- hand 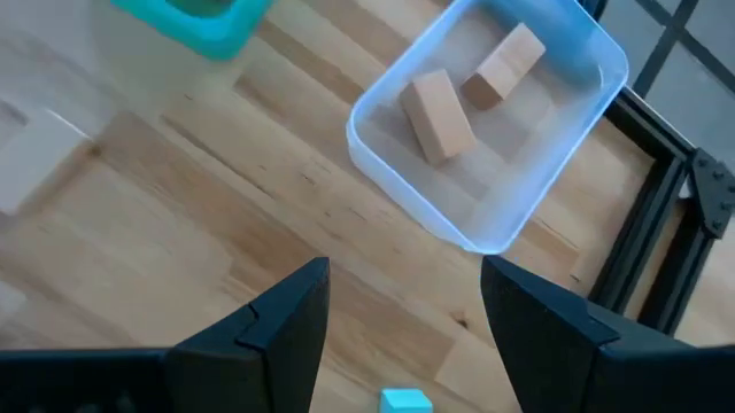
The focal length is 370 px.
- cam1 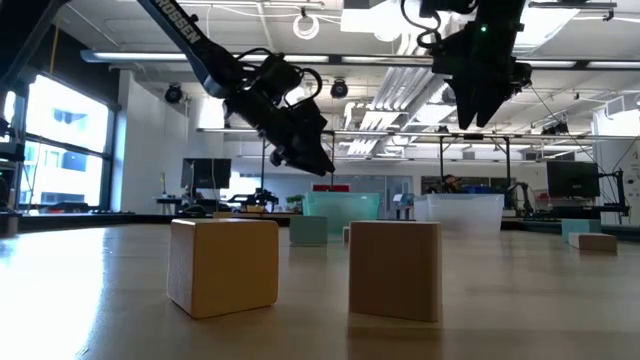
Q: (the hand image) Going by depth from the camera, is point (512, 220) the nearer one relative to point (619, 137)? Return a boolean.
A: True
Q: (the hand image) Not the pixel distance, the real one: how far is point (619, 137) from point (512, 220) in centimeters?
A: 18.5
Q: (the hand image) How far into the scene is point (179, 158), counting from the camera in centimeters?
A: 25.2
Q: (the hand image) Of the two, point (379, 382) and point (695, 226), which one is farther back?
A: point (695, 226)
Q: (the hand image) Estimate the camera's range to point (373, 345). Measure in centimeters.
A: 27.6
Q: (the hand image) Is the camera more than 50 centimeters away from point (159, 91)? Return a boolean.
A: False
